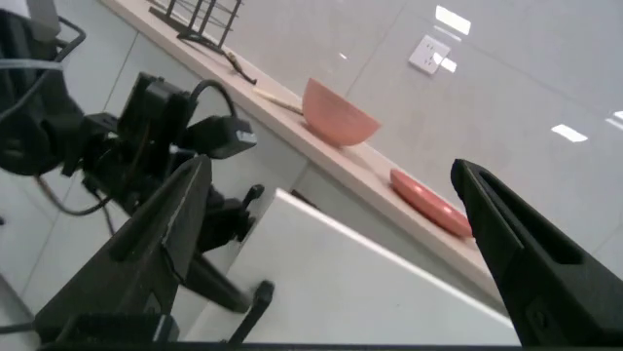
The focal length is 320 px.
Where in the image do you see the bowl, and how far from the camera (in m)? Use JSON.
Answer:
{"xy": [339, 111], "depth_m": 0.498}

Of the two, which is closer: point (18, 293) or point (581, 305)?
point (581, 305)

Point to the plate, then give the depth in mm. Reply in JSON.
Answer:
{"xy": [427, 203], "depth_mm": 463}

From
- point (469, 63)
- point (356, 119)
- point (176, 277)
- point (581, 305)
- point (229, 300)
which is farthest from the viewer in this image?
point (469, 63)

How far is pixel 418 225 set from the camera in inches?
15.85

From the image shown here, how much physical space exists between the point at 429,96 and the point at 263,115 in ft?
2.081

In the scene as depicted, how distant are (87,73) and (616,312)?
0.770m

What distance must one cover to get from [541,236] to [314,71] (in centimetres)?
102.1

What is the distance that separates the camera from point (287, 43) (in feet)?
3.514

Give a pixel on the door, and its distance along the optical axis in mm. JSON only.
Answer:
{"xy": [360, 283], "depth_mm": 298}

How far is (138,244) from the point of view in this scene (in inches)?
3.20

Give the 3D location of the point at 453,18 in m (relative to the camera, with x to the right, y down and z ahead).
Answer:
(0.402, -0.432, 0.882)

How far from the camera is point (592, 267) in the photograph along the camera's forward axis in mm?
74

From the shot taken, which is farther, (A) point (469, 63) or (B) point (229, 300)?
(A) point (469, 63)

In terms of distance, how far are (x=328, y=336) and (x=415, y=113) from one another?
2.518ft

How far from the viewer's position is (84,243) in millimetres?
646

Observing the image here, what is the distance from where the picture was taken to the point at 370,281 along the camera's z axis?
296 mm

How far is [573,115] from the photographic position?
79.9 cm

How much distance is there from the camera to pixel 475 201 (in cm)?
10.6

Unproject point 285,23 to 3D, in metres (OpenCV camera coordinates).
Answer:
(-0.077, -0.501, 1.069)
